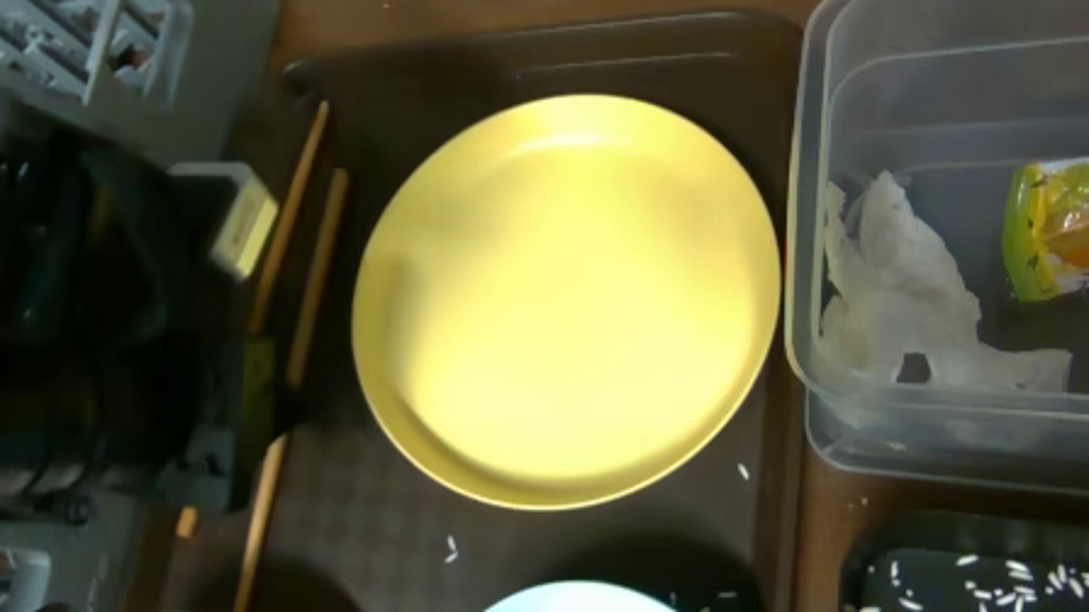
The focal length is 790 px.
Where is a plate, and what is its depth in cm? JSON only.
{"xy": [566, 296], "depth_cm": 35.1}
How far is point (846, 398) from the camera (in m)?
0.219
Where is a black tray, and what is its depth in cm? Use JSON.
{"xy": [366, 603], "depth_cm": 34.8}
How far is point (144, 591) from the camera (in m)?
0.386
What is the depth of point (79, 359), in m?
0.244
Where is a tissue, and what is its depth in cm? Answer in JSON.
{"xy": [902, 310], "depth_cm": 28.2}
